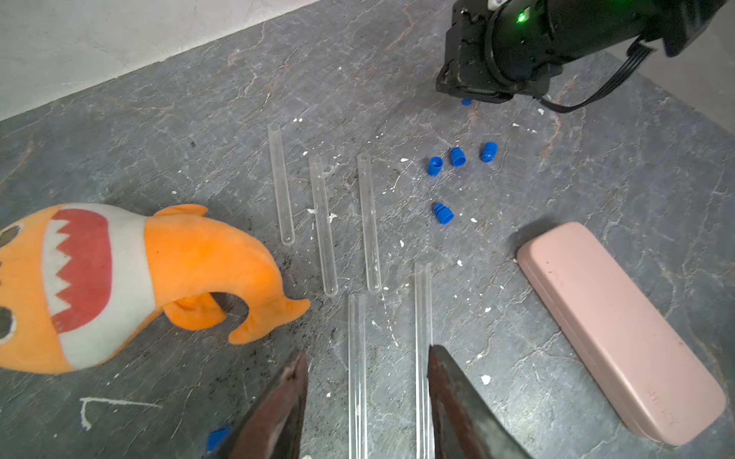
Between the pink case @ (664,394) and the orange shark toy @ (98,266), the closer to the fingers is the orange shark toy.
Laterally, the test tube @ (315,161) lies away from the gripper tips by 2.5 in to the left.
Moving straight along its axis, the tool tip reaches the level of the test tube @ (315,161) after 9.7 in.
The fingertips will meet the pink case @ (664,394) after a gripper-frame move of 9.0 in to the right, 4.5 in down and 2.2 in forward.
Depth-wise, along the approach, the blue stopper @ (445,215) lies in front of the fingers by 7.3 in.
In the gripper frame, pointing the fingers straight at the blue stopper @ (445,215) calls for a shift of 3.3 in to the right and 1.3 in down.
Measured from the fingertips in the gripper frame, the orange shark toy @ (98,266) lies 7.4 in to the left, 0.8 in down and 3.3 in forward.
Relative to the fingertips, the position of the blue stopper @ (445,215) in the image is higher.
